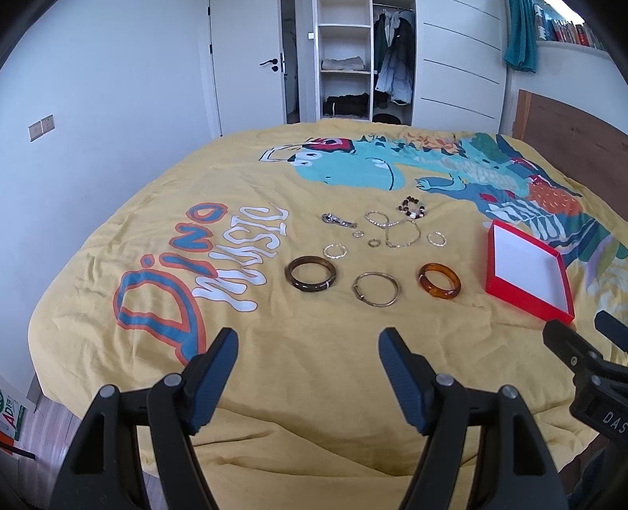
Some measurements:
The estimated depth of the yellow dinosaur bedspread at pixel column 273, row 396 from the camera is twenty-three centimetres.
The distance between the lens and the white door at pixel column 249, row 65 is one hundred fifty-five centimetres.
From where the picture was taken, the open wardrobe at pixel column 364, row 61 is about one hundred thirty-seven centimetres away.
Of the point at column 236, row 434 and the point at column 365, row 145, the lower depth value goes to the point at column 236, row 434.
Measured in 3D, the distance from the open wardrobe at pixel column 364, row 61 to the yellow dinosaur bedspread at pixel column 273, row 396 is two hundred centimetres.
